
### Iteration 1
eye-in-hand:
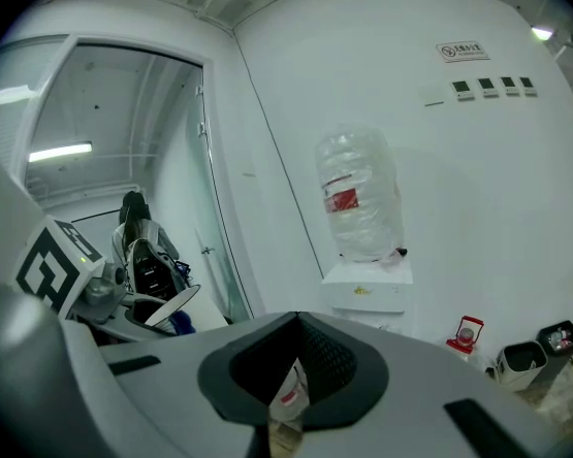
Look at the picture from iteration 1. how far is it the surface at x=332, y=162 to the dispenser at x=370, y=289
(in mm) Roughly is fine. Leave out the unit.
410
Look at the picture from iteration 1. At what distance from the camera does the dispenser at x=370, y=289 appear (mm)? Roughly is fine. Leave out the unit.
412

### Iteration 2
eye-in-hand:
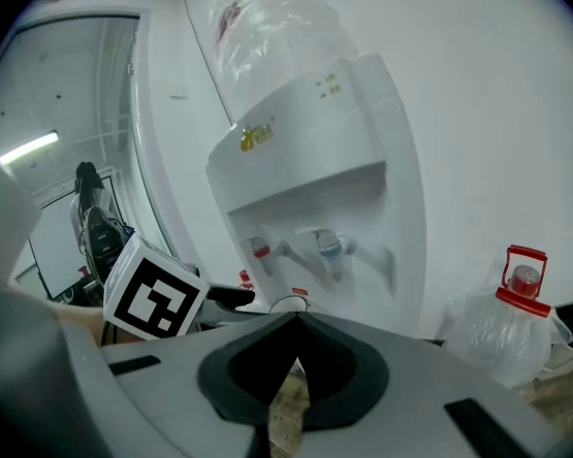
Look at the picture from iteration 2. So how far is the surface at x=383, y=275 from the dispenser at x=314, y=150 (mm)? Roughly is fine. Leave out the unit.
162
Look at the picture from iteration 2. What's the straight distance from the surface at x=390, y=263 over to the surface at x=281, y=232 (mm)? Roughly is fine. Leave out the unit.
157
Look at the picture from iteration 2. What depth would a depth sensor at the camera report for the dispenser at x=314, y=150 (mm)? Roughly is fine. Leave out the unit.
132
